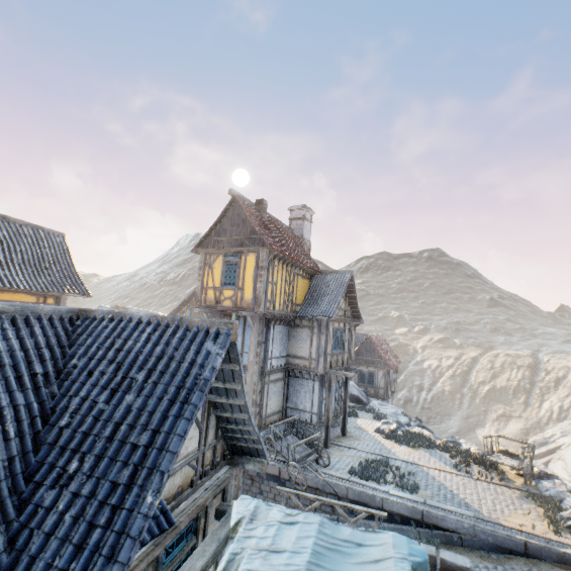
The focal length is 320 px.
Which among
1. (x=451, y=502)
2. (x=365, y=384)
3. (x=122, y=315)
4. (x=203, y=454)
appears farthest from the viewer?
(x=365, y=384)

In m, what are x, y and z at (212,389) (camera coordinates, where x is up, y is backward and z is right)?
(-1.94, -6.03, -1.35)

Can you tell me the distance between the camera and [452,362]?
63419 mm

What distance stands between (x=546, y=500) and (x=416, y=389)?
44.6 meters

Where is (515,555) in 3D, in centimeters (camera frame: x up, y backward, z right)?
(-901, -1089, 768)

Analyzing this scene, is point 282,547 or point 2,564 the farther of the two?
point 282,547

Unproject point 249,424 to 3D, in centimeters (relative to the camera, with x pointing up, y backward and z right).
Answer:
(-275, -640, -72)

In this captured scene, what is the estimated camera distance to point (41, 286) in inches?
512

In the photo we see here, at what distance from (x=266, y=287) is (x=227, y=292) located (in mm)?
2071

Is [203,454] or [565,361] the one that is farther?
[565,361]

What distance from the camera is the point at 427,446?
18802mm

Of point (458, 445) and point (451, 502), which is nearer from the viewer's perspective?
point (451, 502)

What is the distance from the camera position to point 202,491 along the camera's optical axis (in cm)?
582

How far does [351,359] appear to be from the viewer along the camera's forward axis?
24.8 m

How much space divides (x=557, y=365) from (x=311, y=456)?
6117 cm

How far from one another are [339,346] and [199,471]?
575 inches

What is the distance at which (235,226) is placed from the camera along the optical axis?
54.5 ft

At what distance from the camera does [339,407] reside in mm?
20297

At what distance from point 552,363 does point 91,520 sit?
239 ft

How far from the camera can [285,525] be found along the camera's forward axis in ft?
18.2

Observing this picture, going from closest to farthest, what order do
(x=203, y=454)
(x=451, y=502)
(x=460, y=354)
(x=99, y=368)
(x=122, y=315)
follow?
(x=99, y=368) < (x=122, y=315) < (x=203, y=454) < (x=451, y=502) < (x=460, y=354)

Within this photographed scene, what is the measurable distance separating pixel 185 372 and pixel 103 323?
2106mm

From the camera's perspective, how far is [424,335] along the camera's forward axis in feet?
259
